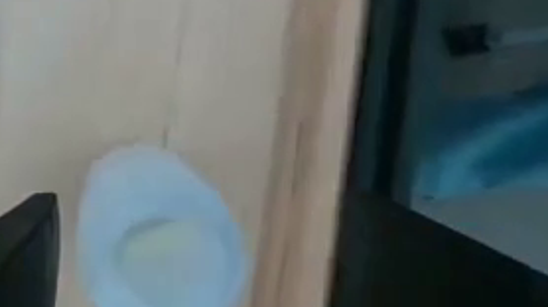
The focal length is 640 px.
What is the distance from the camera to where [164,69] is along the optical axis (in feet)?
0.57

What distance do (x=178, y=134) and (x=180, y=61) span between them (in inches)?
0.81

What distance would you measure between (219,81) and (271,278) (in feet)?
0.20

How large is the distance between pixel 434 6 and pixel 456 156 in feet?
2.10

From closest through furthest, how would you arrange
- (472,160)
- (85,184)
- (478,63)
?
1. (85,184)
2. (472,160)
3. (478,63)

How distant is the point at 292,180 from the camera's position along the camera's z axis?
7.49 inches

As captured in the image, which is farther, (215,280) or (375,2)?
(375,2)

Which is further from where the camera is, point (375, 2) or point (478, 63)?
point (478, 63)

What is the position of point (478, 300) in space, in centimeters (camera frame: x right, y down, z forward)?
(2.1, 1.6, 7.6)

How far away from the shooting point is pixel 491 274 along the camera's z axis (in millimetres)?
81

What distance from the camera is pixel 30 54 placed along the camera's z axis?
0.16 m

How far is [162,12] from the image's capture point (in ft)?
0.56

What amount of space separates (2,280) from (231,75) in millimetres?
117

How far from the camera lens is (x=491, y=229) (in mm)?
1114

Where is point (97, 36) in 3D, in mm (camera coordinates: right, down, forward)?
(-48, -32, 168)

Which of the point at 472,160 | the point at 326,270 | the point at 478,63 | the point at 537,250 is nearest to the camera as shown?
the point at 326,270

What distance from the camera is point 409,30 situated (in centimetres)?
19.4

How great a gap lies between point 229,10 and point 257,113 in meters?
0.03

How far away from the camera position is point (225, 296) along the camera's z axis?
12.6cm

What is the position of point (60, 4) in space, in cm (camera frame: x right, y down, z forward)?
(-5.8, -4.0, 16.4)

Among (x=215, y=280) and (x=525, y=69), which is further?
(x=525, y=69)

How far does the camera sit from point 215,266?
124 millimetres
